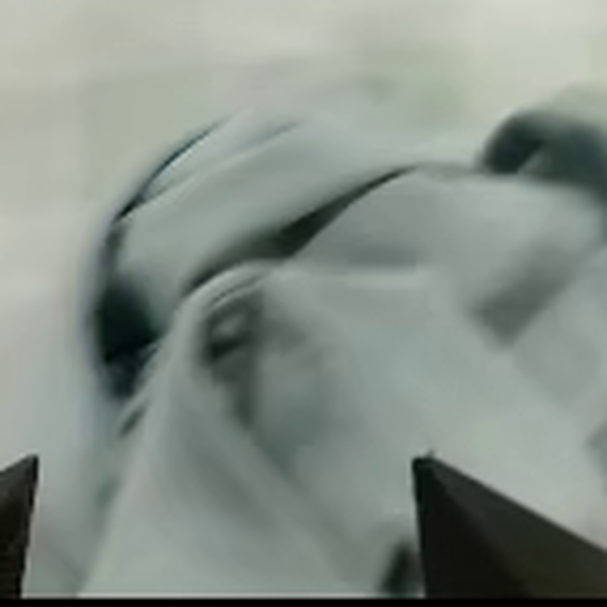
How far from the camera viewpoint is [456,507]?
173 millimetres

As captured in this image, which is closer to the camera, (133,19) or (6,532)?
(6,532)

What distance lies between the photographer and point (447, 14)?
31.6 cm

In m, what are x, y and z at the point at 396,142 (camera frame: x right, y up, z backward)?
(0.028, 0.050, -0.302)

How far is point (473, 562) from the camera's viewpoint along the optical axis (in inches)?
6.56

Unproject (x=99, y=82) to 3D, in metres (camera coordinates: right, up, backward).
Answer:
(-0.065, 0.071, -0.306)

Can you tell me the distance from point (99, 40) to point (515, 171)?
13.6 centimetres

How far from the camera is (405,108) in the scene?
1.019 ft

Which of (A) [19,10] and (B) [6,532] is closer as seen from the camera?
(B) [6,532]

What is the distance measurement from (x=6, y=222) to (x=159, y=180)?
0.050 m

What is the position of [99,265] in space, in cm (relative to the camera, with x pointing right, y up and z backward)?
(-6.3, 1.2, -29.7)

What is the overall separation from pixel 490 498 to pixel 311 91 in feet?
0.562

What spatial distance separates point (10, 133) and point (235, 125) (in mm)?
72

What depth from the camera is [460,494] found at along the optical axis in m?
0.177

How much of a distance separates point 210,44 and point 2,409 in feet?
0.434

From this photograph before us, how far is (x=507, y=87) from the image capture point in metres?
0.313

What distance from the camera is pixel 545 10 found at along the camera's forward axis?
31.8 cm

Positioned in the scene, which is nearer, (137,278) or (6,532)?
(6,532)

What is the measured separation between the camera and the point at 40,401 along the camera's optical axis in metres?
0.290

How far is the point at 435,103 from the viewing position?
0.311 metres

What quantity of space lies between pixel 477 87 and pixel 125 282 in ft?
0.417
